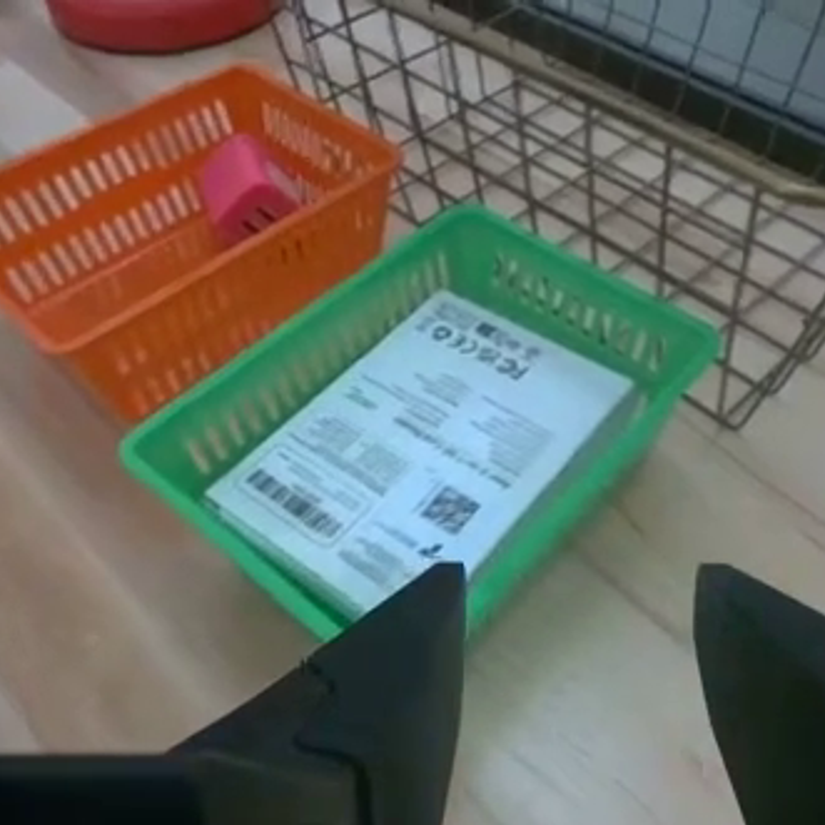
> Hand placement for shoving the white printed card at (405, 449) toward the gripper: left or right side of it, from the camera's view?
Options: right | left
left
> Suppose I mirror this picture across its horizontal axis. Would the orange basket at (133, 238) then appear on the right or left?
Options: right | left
left
